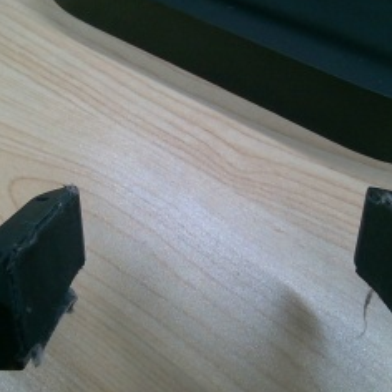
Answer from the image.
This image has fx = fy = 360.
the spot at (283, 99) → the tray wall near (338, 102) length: 2.3 centimetres
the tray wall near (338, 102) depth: 14.2 centimetres
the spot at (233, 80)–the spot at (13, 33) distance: 11.6 centimetres
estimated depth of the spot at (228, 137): 15.4 centimetres
